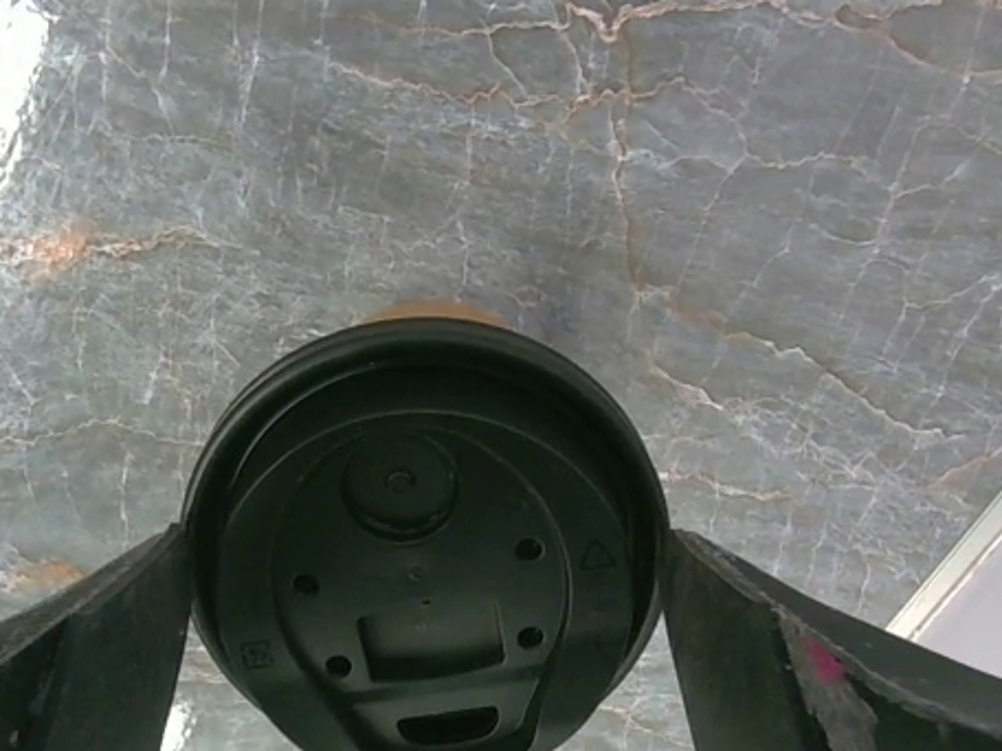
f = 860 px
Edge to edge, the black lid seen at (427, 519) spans 8.2 centimeters.
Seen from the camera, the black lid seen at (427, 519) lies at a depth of 14.3 centimeters.
